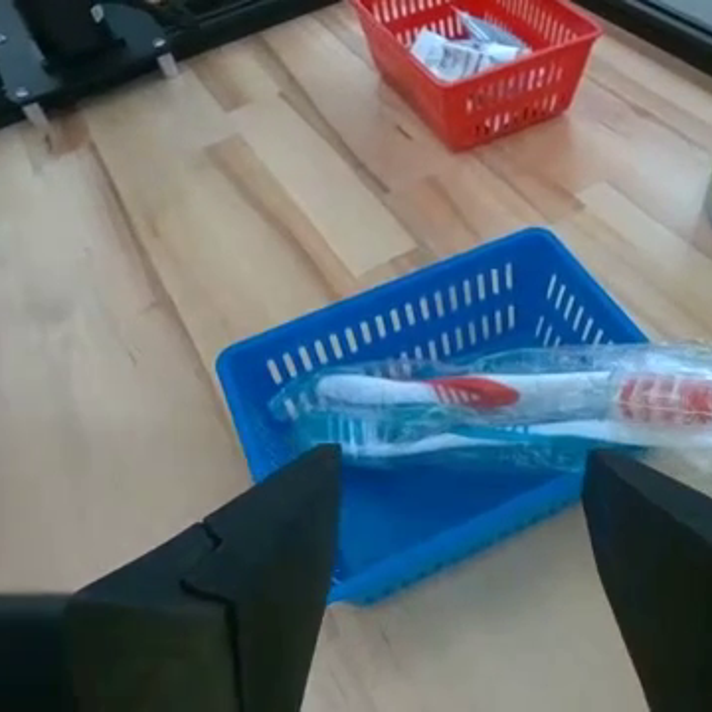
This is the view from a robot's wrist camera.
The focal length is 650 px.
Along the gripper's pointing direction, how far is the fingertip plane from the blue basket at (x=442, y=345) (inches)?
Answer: 7.5 in
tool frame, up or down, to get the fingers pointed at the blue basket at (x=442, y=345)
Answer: Down
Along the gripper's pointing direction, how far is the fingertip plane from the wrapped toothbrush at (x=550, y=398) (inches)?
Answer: 3.9 in
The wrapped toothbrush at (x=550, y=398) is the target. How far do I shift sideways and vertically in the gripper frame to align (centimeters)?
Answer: Right by 3.4 cm; down by 3.1 cm
